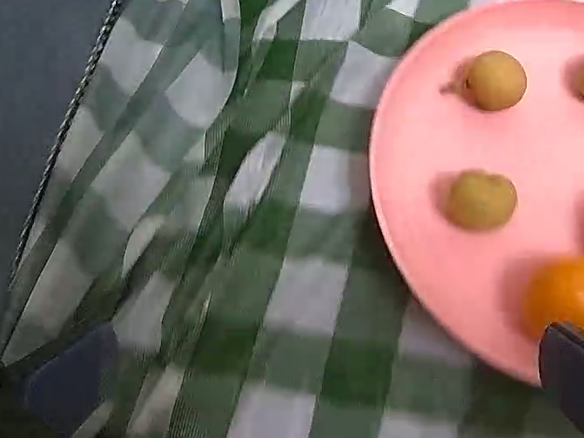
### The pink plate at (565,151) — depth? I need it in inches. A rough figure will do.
12 inches.

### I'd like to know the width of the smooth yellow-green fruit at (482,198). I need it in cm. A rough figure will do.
3 centimeters.

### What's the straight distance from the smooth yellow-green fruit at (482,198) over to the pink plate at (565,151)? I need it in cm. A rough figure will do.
6 centimeters.

